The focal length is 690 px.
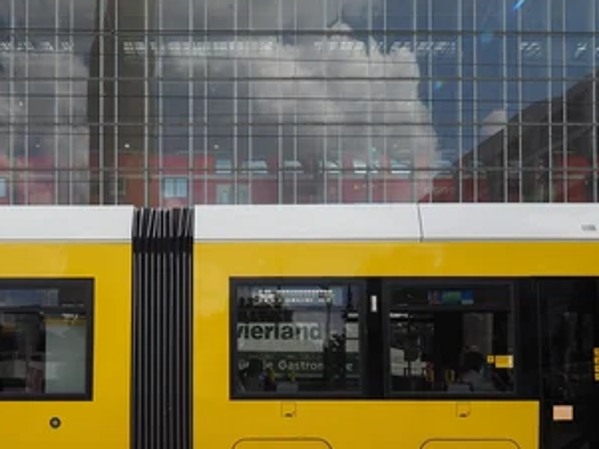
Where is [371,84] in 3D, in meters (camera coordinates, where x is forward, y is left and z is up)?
(39.32, -3.75, 7.60)

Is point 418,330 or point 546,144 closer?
point 418,330

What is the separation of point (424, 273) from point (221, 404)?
2534 millimetres

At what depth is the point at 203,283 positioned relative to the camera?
7.17 metres

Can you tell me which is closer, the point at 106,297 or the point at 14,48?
the point at 106,297

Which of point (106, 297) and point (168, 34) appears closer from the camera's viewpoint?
point (106, 297)

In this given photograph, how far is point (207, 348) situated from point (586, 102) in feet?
125

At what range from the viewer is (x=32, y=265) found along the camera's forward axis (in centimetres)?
698

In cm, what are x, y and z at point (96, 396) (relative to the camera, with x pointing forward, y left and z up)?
(683, 210, -178)

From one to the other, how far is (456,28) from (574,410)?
35801mm

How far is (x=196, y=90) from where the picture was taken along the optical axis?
37.9m

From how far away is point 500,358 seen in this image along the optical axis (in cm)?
747

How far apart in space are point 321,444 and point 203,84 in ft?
108

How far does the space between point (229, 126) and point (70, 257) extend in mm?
31316

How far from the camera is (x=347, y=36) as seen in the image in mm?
39691

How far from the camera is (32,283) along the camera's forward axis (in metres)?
6.96

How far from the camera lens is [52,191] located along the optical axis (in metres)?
36.9

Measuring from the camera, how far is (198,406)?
274 inches

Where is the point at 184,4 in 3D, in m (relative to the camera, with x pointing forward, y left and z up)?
(38.87, 6.52, 12.21)

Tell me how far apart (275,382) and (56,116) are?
3384cm

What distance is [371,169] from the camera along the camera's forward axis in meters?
38.6
